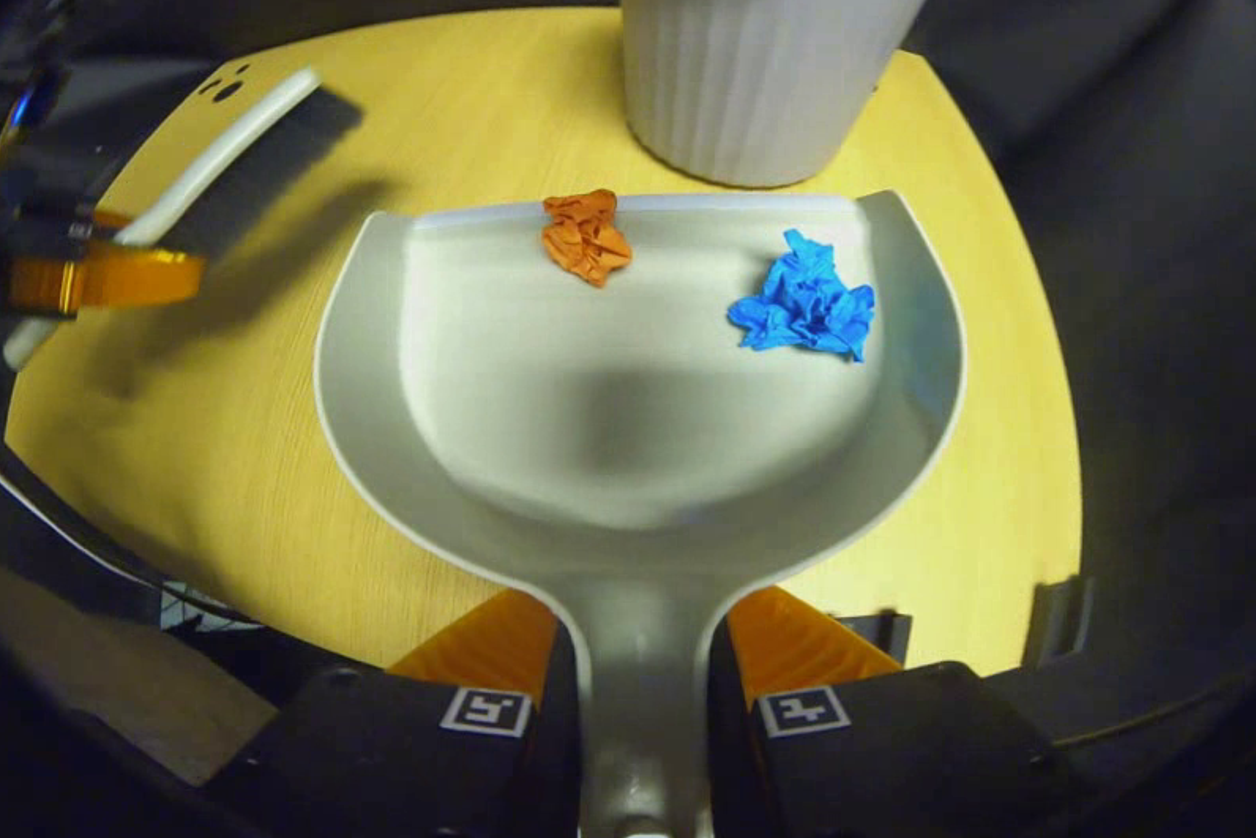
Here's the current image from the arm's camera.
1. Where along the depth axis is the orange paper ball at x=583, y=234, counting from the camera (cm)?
Around 18.0 cm
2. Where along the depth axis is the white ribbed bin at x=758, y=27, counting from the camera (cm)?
Around 19.9 cm
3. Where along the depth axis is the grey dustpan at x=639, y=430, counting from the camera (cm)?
Around 16.5 cm
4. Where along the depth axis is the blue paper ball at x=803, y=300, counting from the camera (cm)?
Around 17.0 cm
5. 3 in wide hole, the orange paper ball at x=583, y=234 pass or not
Yes
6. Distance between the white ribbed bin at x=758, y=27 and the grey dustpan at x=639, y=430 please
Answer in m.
Around 0.222 m
